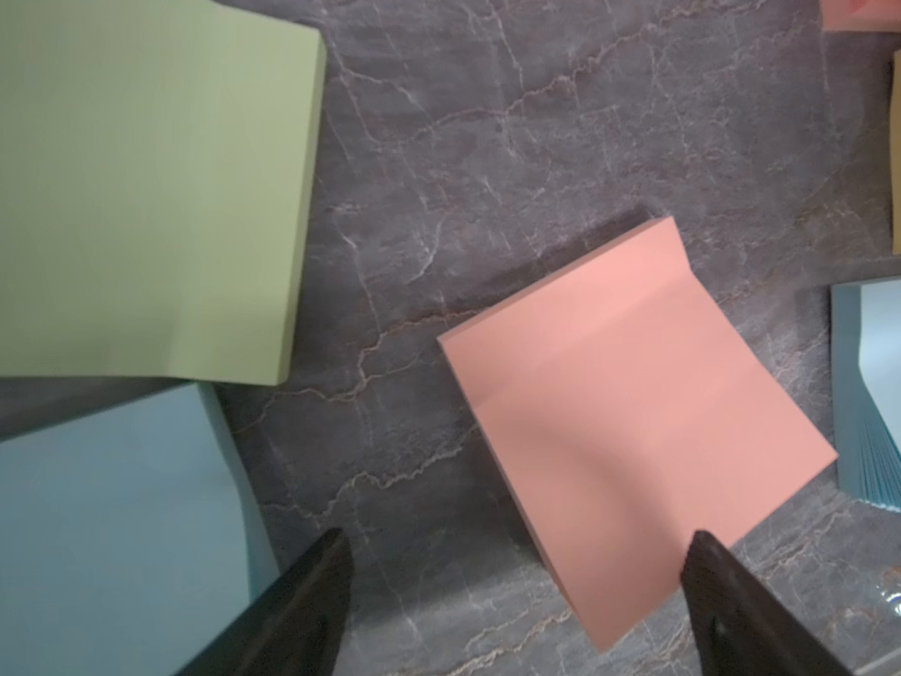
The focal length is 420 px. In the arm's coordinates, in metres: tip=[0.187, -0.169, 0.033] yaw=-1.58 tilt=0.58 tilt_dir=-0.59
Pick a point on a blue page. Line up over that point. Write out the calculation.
Blue page: at (86, 553)
Where the gripper would land: (482, 507)
Gap right in the image ≈ -0.083 m
Gap up in the image ≈ 0.007 m, ignoring height (the point only appears below the landing spot because of the viewpoint)
Image right, in the arm's axes = (cos(yaw), sin(yaw)) = (cos(-1.58), sin(-1.58)) = (-0.009, -1.000)
Image up, in the arm's axes = (-sin(yaw), cos(yaw)) = (1.000, -0.009)
Move = gap right · image right + gap up · image up = -0.083 · (-0.009, -1.000) + 0.007 · (1.000, -0.009) = (0.008, 0.083) m
Target = tip + move = (0.187, -0.169) + (0.008, 0.083) = (0.195, -0.086) m
Distance to move = √(0.008² + 0.083²) = 0.083 m
Already lined up (within 0.02 m)? 0.083 ≥ 0.02, so no
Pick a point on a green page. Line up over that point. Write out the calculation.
Green page: at (111, 108)
Where the gripper would land: (482, 507)
Gap right in the image ≈ -0.080 m
Gap up in the image ≈ 0.089 m
Image right, in the arm's axes = (cos(yaw), sin(yaw)) = (cos(-1.58), sin(-1.58)) = (-0.009, -1.000)
Image up, in the arm's axes = (-sin(yaw), cos(yaw)) = (1.000, -0.009)
Move = gap right · image right + gap up · image up = -0.080 · (-0.009, -1.000) + 0.089 · (1.000, -0.009) = (0.090, 0.079) m
Target = tip + move = (0.187, -0.169) + (0.090, 0.079) = (0.277, -0.090) m
Distance to move = √(0.090² + 0.079²) = 0.120 m
Already lined up (within 0.02 m)? 0.120 ≥ 0.02, so no
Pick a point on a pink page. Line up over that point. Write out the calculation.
Pink page: at (650, 438)
Where the gripper would land: (482, 507)
Gap right in the image ≈ 0.035 m
Gap up in the image ≈ 0.021 m
Image right, in the arm's axes = (cos(yaw), sin(yaw)) = (cos(-1.58), sin(-1.58)) = (-0.009, -1.000)
Image up, in the arm's axes = (-sin(yaw), cos(yaw)) = (1.000, -0.009)
Move = gap right · image right + gap up · image up = 0.035 · (-0.009, -1.000) + 0.021 · (1.000, -0.009) = (0.021, -0.035) m
Target = tip + move = (0.187, -0.169) + (0.021, -0.035) = (0.208, -0.204) m
Distance to move = √(0.021² + (-0.035)²) = 0.041 m
Already lined up (within 0.02 m)? 0.041 ≥ 0.02, so no
